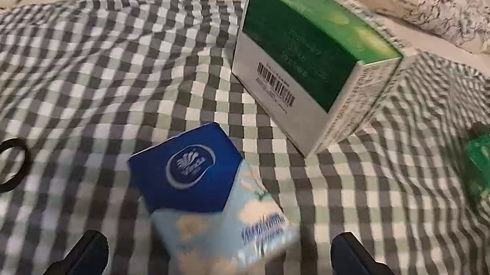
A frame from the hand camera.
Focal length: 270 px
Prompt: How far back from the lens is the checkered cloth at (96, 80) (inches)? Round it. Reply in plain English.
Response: Along the camera's viewing axis, the checkered cloth at (96, 80) is 7 inches out.

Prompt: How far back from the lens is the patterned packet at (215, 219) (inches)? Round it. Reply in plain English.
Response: Along the camera's viewing axis, the patterned packet at (215, 219) is 4 inches out.

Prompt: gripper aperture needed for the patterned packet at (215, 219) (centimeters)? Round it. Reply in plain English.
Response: The true width of the patterned packet at (215, 219) is 5 centimeters.

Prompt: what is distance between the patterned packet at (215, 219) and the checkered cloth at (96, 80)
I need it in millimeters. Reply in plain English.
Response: distance from the patterned packet at (215, 219) to the checkered cloth at (96, 80) is roughly 142 millimeters

